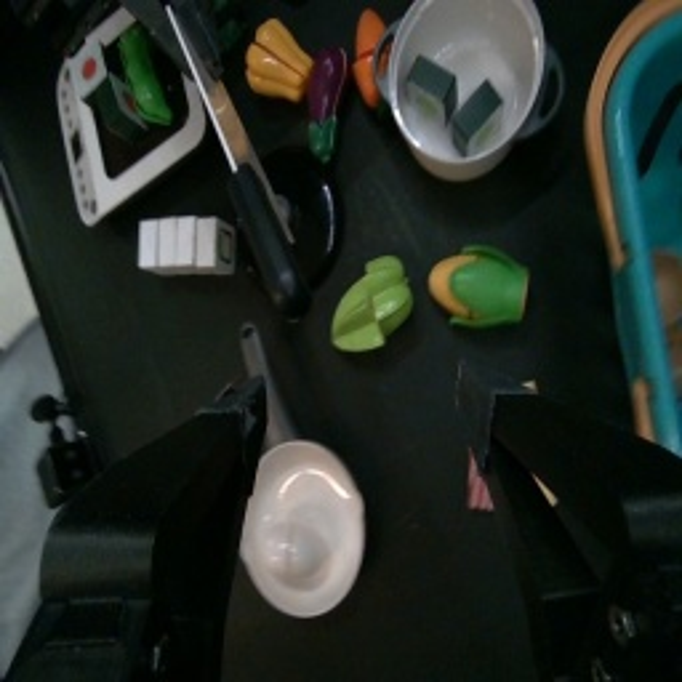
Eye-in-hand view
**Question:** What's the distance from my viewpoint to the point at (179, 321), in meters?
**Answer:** That's 0.424m.

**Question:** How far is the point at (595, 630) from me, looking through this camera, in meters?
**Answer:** It's roughly 0.081m from the lens.

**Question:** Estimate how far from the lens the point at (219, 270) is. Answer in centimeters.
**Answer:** About 39.2cm.

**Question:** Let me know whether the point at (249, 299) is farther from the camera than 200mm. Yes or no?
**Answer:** yes

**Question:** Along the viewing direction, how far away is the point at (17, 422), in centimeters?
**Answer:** It's roughly 52.0cm from the lens.

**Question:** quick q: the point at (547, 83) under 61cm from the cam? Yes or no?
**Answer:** yes

